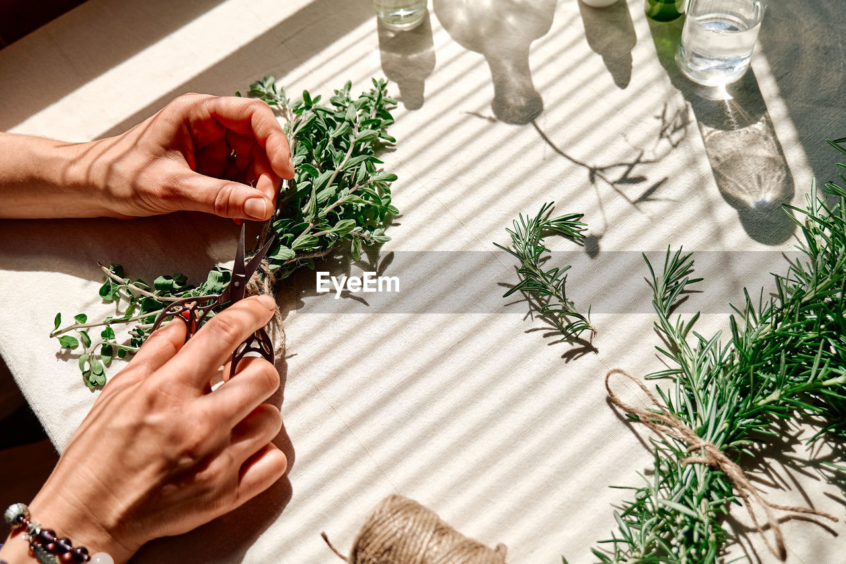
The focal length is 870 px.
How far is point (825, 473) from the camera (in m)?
0.59
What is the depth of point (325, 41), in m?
0.78
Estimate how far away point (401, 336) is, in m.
0.65
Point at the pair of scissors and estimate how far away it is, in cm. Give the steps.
Pixel: (223, 300)
Opposite edges: (186, 340), (271, 237)
Span in pixels = sqrt((271 - 186)**2 + (340 - 237)**2) = 134 px
Physical span ~ 9.5 cm
Distance from the camera = focal length * physical span / span in pixels = 870 * 9.5 / 134 = 61.7 cm
